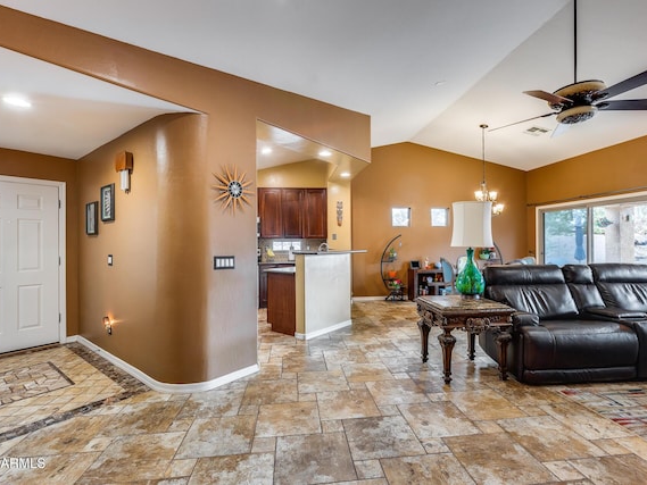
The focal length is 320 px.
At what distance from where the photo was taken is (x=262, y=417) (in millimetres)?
2369

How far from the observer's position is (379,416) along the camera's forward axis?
2.36 meters

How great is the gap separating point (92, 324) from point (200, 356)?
6.91 ft

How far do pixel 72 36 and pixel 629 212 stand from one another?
778 cm

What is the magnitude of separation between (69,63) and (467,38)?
3268mm

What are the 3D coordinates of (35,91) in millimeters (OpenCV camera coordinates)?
(-2130, -1120, 2417)

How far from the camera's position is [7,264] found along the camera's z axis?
3.83 metres

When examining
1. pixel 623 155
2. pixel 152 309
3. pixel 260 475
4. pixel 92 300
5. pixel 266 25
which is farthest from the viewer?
pixel 623 155

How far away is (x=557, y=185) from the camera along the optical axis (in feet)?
22.5

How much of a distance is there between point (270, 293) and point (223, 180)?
229 centimetres

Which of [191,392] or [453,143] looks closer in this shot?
[191,392]

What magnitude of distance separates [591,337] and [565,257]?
16.4 ft

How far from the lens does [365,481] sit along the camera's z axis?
172 centimetres

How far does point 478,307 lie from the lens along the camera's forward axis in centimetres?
287

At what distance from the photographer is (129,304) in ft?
10.6

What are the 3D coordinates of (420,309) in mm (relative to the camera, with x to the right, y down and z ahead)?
(1010, 700, 3329)

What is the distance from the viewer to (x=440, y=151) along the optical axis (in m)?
7.51

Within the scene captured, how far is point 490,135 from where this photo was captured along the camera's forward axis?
6182 mm

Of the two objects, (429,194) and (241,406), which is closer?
(241,406)

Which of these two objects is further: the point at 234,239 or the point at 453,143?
the point at 453,143

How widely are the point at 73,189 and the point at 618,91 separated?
5968 millimetres

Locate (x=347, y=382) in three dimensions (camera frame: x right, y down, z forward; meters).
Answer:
(0.22, 1.29, 2.96)

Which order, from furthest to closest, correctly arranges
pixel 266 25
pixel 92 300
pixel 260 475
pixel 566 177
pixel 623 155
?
pixel 566 177, pixel 623 155, pixel 92 300, pixel 266 25, pixel 260 475
